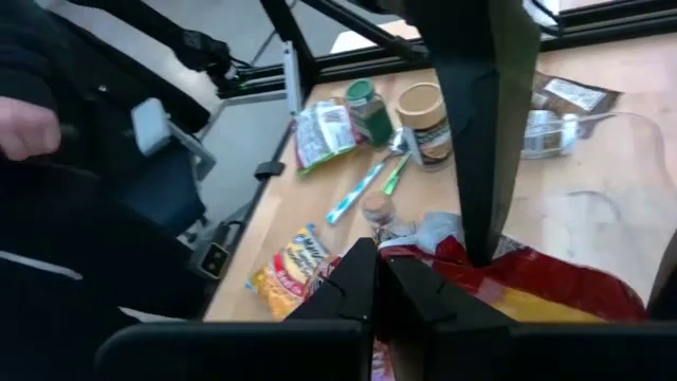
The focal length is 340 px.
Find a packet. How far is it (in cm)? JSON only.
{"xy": [278, 280], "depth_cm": 41.8}
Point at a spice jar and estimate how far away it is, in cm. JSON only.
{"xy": [365, 102], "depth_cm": 47.2}
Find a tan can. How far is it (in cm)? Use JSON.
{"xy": [421, 111], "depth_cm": 40.0}
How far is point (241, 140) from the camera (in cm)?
215.9
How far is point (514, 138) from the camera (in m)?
0.090
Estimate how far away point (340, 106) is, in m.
0.585
